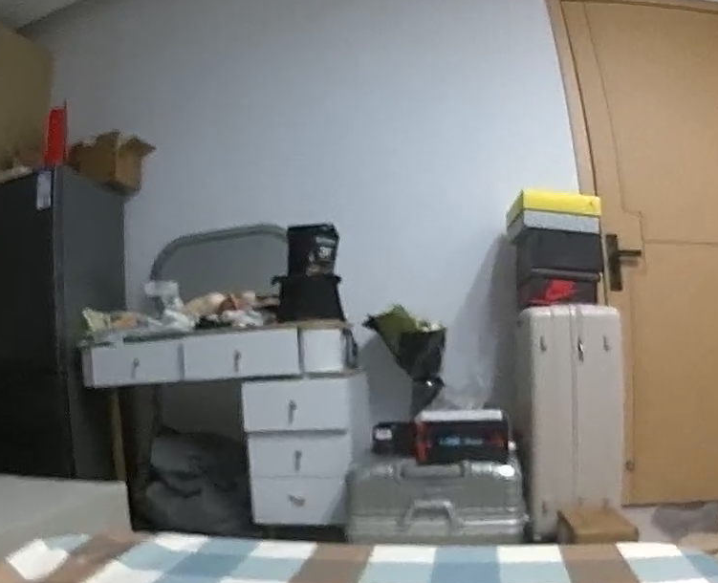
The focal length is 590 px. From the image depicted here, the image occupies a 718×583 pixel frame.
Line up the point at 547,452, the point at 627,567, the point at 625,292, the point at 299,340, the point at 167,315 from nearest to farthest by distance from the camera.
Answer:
1. the point at 627,567
2. the point at 547,452
3. the point at 299,340
4. the point at 167,315
5. the point at 625,292

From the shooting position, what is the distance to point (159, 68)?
8.244 feet

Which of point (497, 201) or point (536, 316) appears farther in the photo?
point (497, 201)

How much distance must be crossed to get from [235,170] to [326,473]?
1307 millimetres

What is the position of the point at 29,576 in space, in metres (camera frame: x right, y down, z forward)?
(-0.332, 0.270, 0.470)

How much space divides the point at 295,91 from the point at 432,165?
0.66m

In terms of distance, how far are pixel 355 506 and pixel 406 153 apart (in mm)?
1371

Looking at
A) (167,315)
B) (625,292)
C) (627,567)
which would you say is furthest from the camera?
(625,292)

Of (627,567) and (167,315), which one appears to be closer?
(627,567)

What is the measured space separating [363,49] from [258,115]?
1.697ft

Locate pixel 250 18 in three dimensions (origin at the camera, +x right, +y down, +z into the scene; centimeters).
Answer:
(-45.8, -126.4, 245.4)

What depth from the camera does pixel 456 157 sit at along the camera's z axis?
2228 mm

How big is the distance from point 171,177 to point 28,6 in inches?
52.13

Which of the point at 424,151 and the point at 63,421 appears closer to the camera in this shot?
the point at 63,421

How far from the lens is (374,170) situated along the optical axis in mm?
2279

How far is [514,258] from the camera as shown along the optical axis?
2.15 metres

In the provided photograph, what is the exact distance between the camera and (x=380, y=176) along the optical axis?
2271 mm

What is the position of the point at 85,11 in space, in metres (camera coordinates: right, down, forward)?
(-1.376, -1.566, 2.647)

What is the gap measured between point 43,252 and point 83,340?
0.37 m

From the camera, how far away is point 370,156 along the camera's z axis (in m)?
2.29

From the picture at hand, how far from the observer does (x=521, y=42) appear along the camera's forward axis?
7.315 ft

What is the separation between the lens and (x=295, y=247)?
188.4 cm

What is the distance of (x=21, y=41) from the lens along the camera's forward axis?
240.9cm
